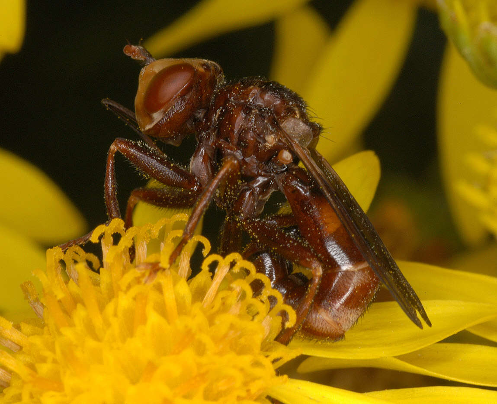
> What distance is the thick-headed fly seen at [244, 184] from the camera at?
Roughly 0.03 m
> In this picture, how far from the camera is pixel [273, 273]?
Roughly 0.03 m
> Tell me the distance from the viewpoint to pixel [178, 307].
Roughly 0.03 m
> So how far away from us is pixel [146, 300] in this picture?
Roughly 0.03 m
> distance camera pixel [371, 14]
Roughly 0.04 m
